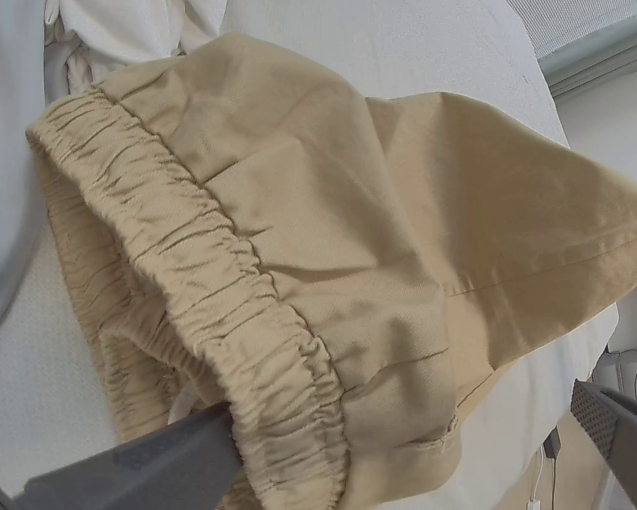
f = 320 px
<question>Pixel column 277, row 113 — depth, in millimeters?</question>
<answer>Roughly 118 mm</answer>
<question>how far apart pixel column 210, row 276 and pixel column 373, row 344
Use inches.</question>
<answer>Roughly 1.8 in</answer>
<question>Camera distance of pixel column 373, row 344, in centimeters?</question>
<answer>Roughly 8.6 cm</answer>
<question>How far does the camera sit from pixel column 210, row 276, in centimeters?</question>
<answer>Roughly 8.4 cm</answer>
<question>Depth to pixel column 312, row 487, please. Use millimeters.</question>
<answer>Roughly 89 mm</answer>
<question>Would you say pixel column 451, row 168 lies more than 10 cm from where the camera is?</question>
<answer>Yes</answer>
